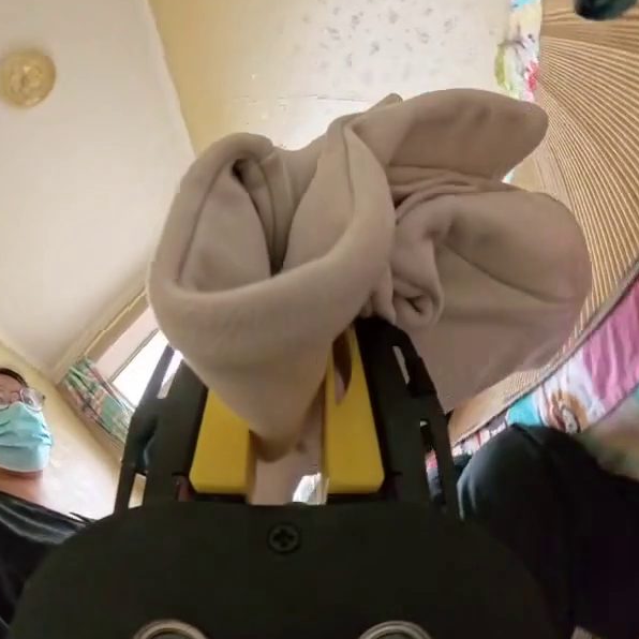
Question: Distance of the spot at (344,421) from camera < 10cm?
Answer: yes

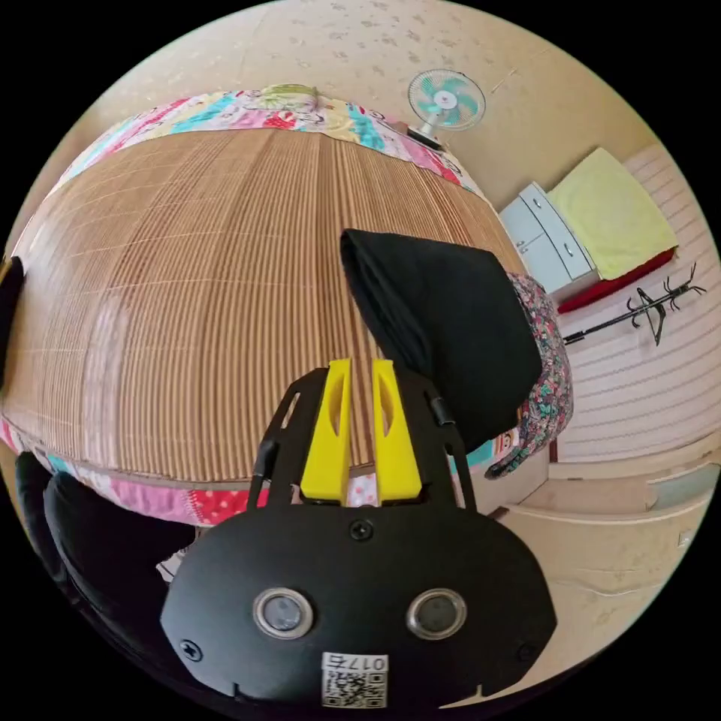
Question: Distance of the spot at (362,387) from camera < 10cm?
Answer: no

